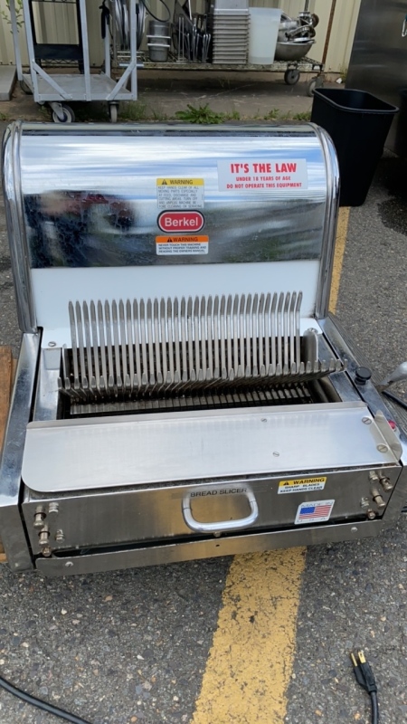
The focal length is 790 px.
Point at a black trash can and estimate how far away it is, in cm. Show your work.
Position in the image: (354, 136)
Edges: (346, 89), (363, 202)
Size in the image = √((363 - 346)² + (202 - 89)²) = 114 px
Actual size ≈ 34.5 cm
Distance from the camera = focal length × actual size / size in the image = 790 × 34.5 / 114 = 239.1 cm
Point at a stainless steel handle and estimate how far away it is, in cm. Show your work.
Position in the image: (221, 523)
Edges: (184, 519), (258, 514)
Size in the image = √((258 - 184)² + (519 - 514)²) = 74 px
Actual size ≈ 10.6 cm
Distance from the camera = focal length × actual size / size in the image = 790 × 10.6 / 74 = 113.2 cm
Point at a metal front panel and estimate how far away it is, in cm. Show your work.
Position in the image: (198, 446)
Edges: (24, 457), (383, 435)
Size in the image = √((383 - 24)² + (457 - 435)²) = 360 px
Actual size ≈ 52.5 cm
Distance from the camera = focal length × actual size / size in the image = 790 × 52.5 / 360 = 115.2 cm
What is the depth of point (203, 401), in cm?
131.4
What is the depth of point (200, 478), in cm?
112.2
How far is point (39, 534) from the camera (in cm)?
111.6
